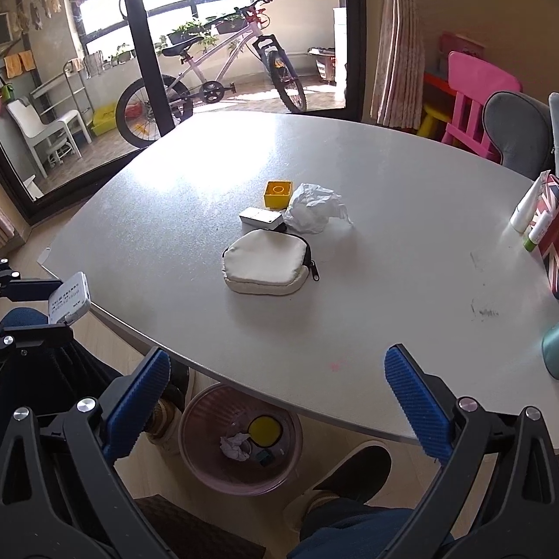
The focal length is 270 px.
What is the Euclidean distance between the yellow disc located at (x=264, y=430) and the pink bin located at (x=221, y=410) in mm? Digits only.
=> 117
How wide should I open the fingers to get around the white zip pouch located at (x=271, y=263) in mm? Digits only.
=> 91
